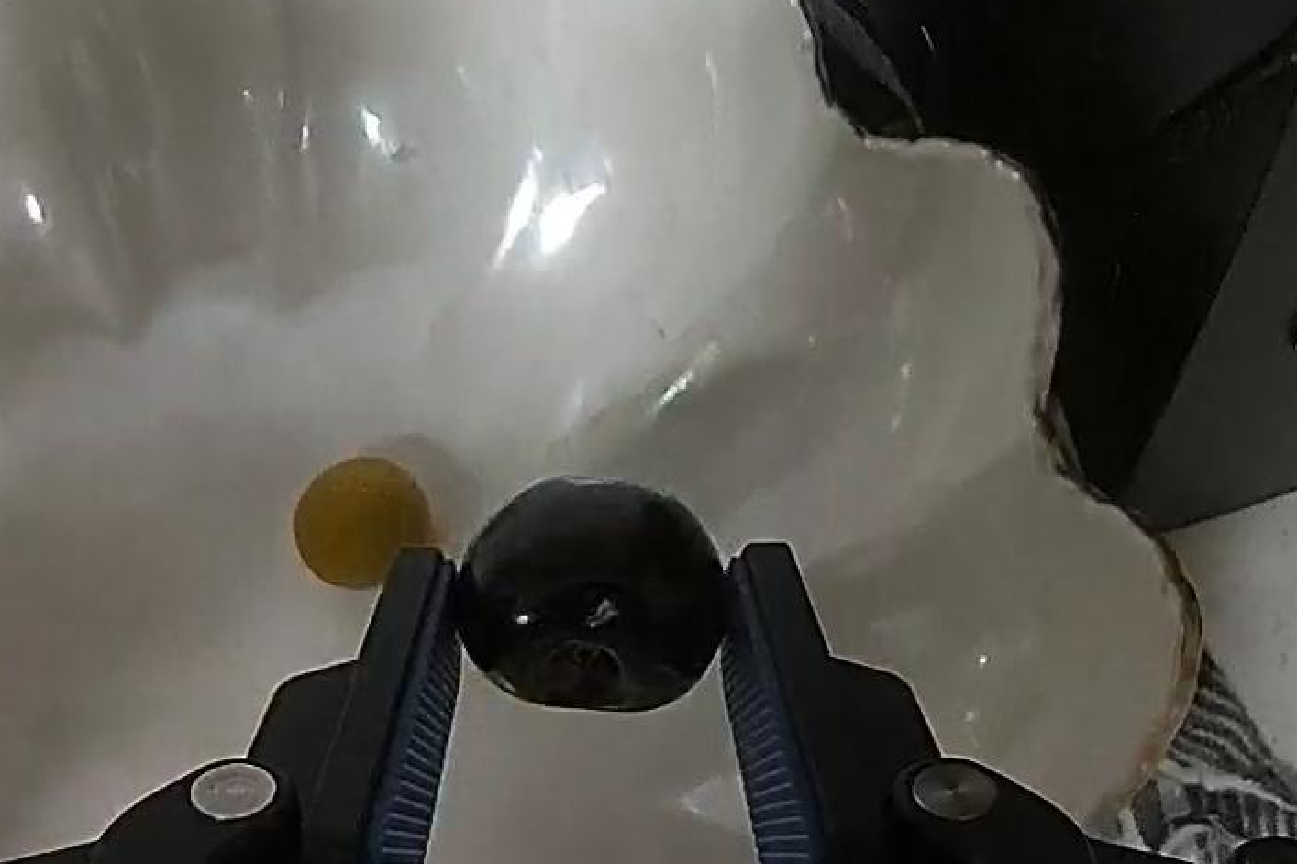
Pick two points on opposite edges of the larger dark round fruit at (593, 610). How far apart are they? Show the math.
True size ~ 2.5 cm
Opposite edges: (586, 711), (603, 481)
Size in pixels = sqrt((603 - 586)**2 + (711 - 481)**2) = 231 px
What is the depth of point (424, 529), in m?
0.184
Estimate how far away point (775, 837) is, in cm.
8.4
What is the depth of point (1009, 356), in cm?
14.6
